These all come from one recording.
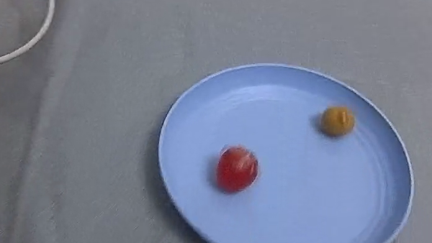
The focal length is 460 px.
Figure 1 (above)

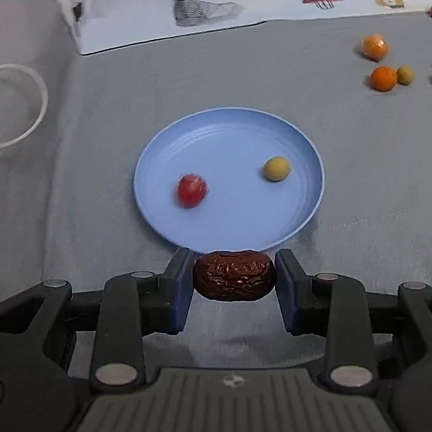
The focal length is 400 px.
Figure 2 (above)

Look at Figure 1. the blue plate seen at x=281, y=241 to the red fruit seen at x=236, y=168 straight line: 6.2 centimetres.
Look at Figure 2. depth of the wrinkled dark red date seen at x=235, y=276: 13.0 centimetres.
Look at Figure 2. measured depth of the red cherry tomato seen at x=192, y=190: 40.2 centimetres.
